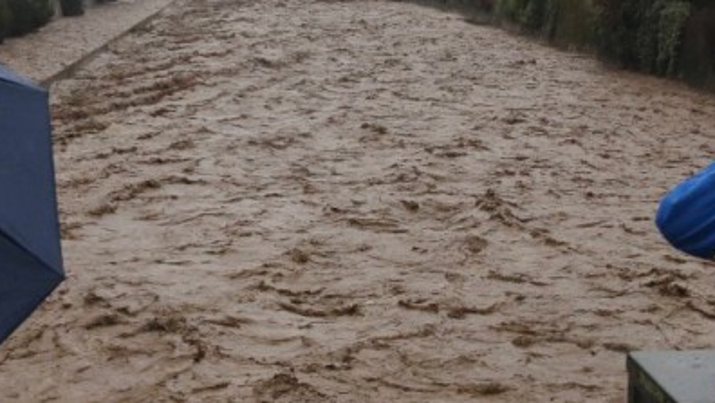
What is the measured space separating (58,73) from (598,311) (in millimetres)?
26869

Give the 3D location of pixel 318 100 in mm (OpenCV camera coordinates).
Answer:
(-813, -2109, 32847)

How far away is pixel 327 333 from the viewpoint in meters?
12.9

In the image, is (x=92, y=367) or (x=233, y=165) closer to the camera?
(x=92, y=367)

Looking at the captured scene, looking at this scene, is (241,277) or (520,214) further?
(520,214)

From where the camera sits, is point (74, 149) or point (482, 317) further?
point (74, 149)

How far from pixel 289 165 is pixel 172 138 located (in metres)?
3.60

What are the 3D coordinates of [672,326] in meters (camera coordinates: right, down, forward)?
(2.63, 1.04, 13.40)

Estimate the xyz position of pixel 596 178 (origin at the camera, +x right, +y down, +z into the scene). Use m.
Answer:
(3.31, -0.33, 22.08)

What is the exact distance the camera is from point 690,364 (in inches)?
136

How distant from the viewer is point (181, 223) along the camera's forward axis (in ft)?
59.5

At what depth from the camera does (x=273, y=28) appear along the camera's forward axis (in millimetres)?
60814

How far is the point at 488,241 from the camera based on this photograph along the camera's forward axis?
17121 millimetres

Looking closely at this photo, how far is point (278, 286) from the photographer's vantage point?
14746mm

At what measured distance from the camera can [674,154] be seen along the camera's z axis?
81.4 feet

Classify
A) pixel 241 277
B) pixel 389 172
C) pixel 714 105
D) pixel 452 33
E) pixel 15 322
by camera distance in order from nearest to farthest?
pixel 15 322 < pixel 241 277 < pixel 389 172 < pixel 714 105 < pixel 452 33

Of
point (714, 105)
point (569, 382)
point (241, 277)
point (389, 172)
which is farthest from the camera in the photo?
point (714, 105)

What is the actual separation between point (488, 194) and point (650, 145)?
6.59 metres

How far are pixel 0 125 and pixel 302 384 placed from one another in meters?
8.45

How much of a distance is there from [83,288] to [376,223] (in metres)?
4.52

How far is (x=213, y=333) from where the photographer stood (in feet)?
42.4

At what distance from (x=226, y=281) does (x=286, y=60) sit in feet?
96.2

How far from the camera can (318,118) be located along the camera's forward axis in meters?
29.4
